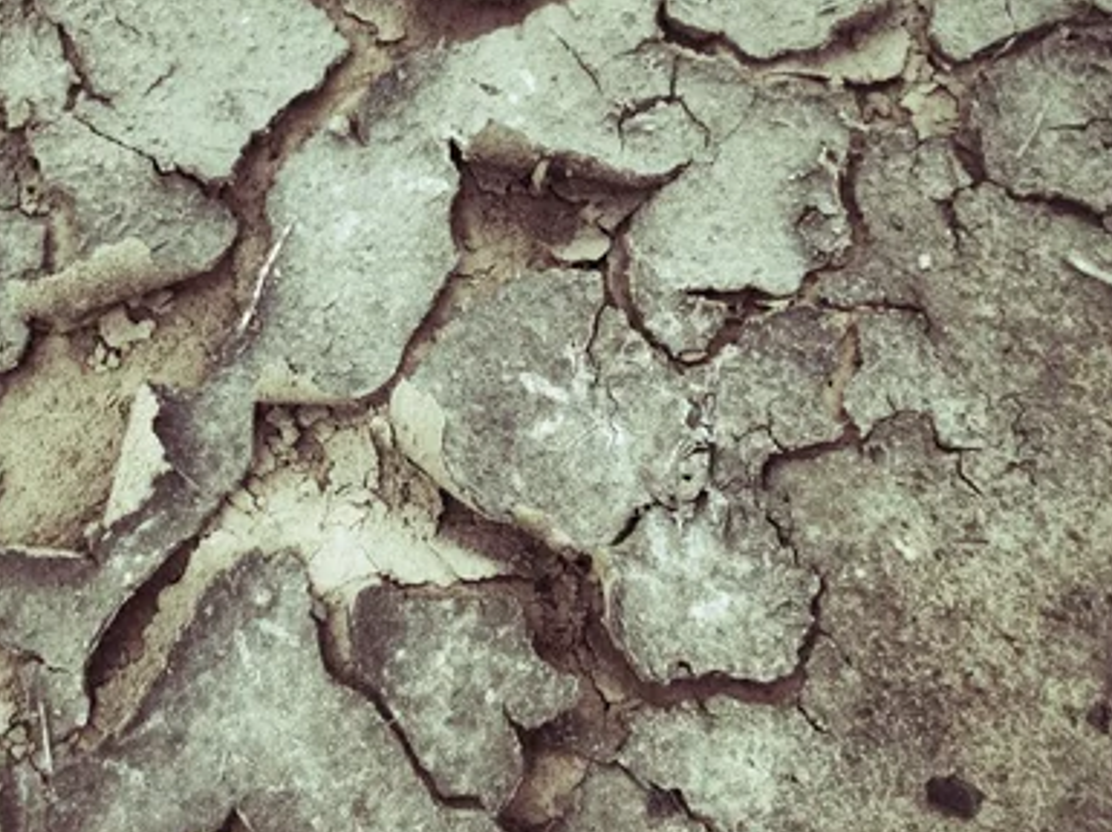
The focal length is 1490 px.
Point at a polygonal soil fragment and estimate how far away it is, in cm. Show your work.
Pixel: (411, 177)
Edge pixels: (255, 345), (654, 10)
Span in pixels = √((654 − 255)² + (345 − 10)²) = 521 px
Physical span ≈ 11.9 cm
Depth = focal length × physical span / span in pixels = 1490 × 11.9 / 521 = 34.0 cm
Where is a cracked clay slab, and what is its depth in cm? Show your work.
Pixel: (547, 411)
Edge pixels: (428, 356), (683, 475)
Span in pixels = √((683 − 428)² + (475 − 356)²) = 281 px
Physical span ≈ 6.0 cm
Depth = focal length × physical span / span in pixels = 1490 × 6.0 / 281 = 31.8 cm
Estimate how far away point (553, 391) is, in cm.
32.1
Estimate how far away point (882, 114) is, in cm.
34.0
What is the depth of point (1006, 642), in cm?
30.0
